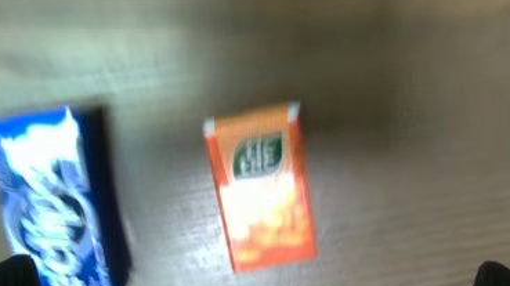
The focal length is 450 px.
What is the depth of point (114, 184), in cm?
19.9
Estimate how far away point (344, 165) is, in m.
0.21
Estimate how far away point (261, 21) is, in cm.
19.7
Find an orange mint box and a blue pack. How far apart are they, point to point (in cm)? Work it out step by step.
Orange mint box: pixel (253, 140), depth ≈ 18.3 cm
Blue pack: pixel (44, 147), depth ≈ 17.6 cm
Gap across the image ≈ 8.2 cm
Depth gap = 18.3 - 17.6 = 0.7 cm
Total distance = sqrt(gap across the image^2 + depth gap^2) = sqrt(8.2^2 + 0.7^2) = 8.2 cm
